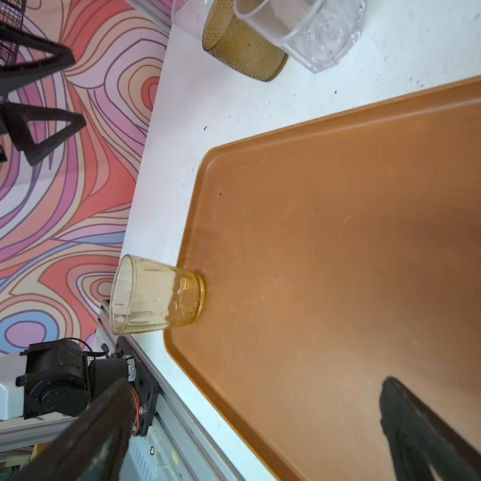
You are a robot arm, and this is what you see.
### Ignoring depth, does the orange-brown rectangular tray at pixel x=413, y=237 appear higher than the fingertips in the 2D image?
Yes.

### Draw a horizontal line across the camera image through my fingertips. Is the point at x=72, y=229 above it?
Yes.

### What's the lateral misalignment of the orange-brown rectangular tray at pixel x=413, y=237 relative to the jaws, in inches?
The lateral move that lines the hand up with the orange-brown rectangular tray at pixel x=413, y=237 is 4.1 inches right.

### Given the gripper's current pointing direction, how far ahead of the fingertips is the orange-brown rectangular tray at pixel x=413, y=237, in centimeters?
The approach depth from the fingertips to the orange-brown rectangular tray at pixel x=413, y=237 is about 9.0 centimeters.

